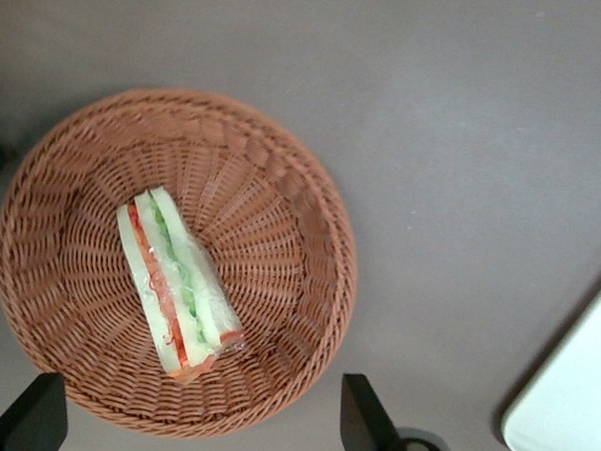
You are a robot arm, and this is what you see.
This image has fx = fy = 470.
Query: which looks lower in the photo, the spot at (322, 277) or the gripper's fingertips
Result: the gripper's fingertips
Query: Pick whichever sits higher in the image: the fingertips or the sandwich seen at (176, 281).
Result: the sandwich seen at (176, 281)
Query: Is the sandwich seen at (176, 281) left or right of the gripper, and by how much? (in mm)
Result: left: 34
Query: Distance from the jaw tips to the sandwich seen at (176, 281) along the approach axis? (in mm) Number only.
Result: 177
